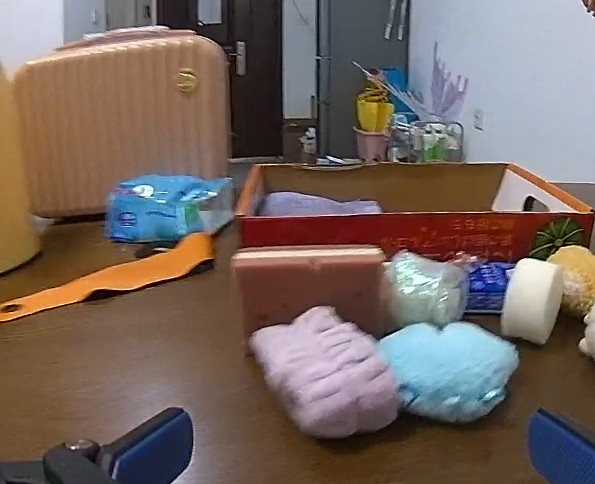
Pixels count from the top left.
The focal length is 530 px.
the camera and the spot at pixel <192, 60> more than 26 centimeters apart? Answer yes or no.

yes

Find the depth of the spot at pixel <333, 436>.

26.3 centimeters

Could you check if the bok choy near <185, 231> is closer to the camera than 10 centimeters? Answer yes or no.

not found

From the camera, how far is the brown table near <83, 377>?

34.2 centimeters

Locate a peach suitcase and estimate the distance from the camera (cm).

<121, 122>, 65.4 centimeters

